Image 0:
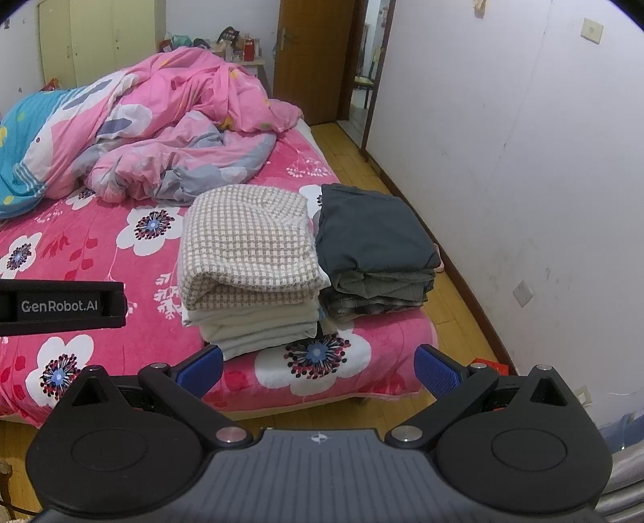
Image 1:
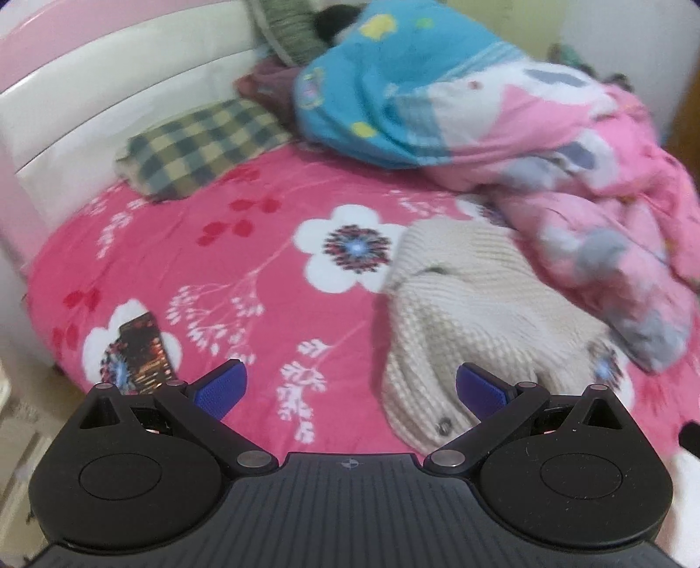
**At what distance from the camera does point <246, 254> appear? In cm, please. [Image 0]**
It's roughly 46.4 centimeters from the lens.

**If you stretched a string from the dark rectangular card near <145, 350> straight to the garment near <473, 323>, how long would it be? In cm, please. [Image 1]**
Straight line: 47.5 centimeters.

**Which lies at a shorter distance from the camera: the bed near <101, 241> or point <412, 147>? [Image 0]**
The bed near <101, 241> is closer to the camera.

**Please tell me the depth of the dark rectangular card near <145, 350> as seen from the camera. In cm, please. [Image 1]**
Roughly 42.2 centimeters.

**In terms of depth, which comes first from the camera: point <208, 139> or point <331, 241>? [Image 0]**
That would be point <331, 241>.

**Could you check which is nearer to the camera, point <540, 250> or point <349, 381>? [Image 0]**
point <349, 381>

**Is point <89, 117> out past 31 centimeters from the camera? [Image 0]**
yes

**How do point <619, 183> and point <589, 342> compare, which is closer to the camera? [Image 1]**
Point <589, 342> is closer to the camera.

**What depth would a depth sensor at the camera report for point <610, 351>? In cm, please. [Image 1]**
Roughly 53.6 centimeters from the viewpoint.

